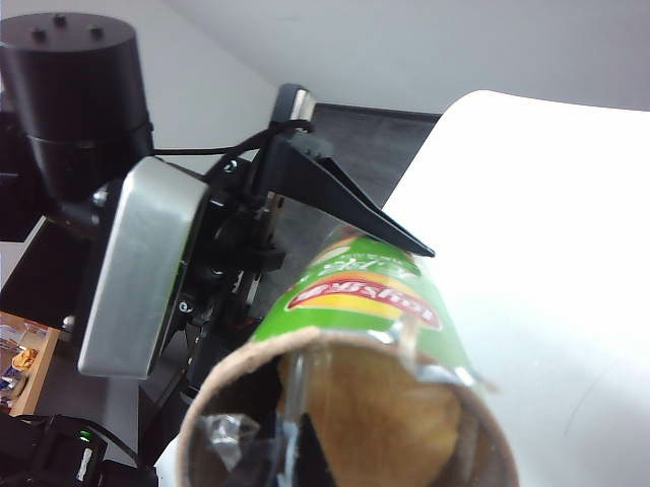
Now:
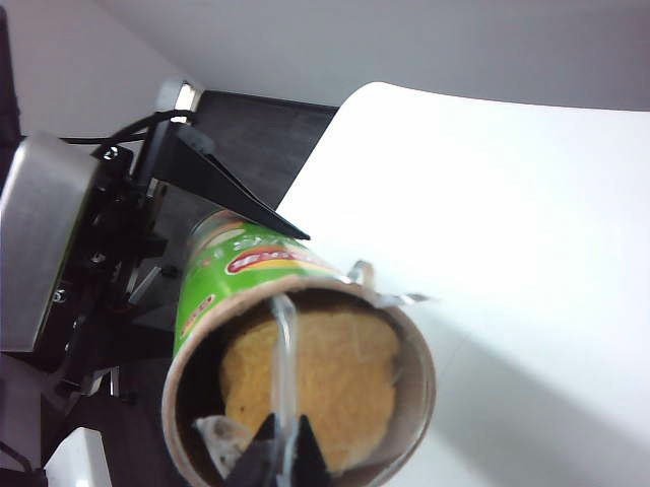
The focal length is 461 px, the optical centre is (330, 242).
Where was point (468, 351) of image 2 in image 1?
[602, 398]
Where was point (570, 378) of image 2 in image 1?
out of view
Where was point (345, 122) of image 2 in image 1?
[459, 134]
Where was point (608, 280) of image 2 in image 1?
out of view
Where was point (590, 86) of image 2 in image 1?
out of view
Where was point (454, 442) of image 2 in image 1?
out of view
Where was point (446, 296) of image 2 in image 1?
[575, 332]
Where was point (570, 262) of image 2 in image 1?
out of view
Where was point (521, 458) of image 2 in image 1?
out of view
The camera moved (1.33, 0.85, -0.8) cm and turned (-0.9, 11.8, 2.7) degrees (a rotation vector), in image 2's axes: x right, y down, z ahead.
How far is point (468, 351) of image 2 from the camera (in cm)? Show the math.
Match in image 1: (602, 398)
Lens distortion: small
With the camera's turn undone = (602, 398) rotated by (0.9, -11.8, -2.7) degrees = (491, 366)
Shift in x = 491 - 468 = 23 px
Pixels from centre = 491 - 330 = 161 px
Depth = (focal length * move right - pixels from centre * move ahead) / shift = (461 * 1.33 - 161 * (-0.8)) / 23 = (613.13 - (-128.8)) / 23 = 741.93 / 23 = 32.3 cm
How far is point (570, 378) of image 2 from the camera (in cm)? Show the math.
Match in image 1: out of view, so can't triangulate
Depth by eye ≈ 27.6 cm
